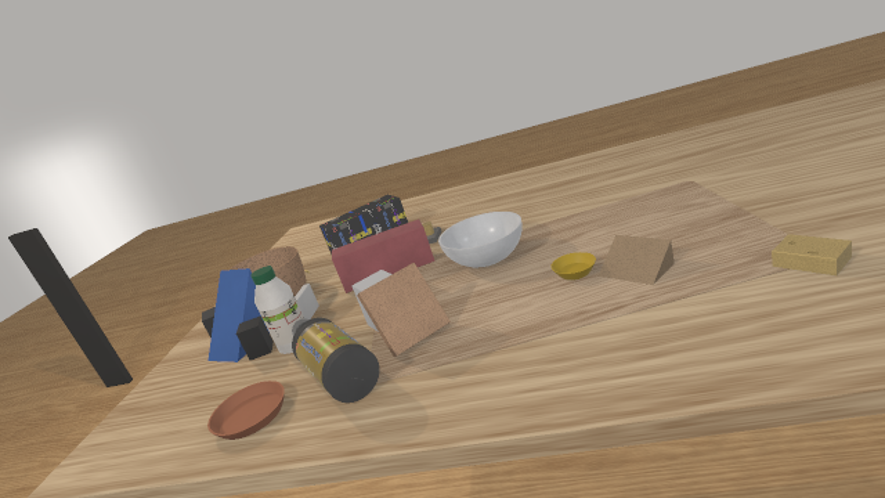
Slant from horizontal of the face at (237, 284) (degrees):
50
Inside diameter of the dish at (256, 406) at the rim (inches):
3.5
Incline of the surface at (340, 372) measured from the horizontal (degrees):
90
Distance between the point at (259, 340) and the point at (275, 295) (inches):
3.3
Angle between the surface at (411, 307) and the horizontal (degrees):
59
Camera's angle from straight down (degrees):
68
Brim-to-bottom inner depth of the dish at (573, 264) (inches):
0.5
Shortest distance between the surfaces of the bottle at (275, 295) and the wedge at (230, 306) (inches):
1.9
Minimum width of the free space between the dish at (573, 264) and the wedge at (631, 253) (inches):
0.4
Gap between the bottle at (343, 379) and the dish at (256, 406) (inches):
1.3
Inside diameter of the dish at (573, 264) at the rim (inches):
2.2
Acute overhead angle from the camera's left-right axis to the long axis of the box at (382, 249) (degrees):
11
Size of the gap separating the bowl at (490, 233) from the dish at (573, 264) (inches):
2.9
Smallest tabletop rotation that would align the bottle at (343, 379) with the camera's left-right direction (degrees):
56
